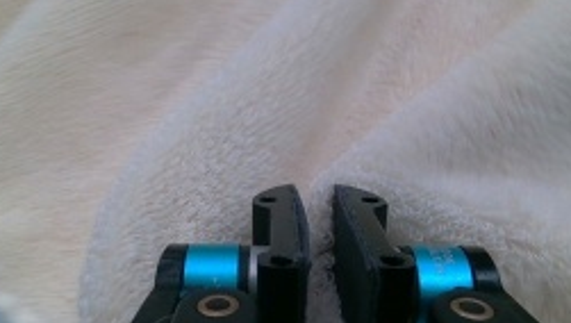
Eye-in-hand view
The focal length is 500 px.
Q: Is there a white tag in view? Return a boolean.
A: false
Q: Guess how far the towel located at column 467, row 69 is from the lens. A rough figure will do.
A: 17 cm
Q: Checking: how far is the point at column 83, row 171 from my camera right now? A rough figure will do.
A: 16 cm
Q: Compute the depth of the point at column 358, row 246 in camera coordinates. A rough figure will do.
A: 9 cm
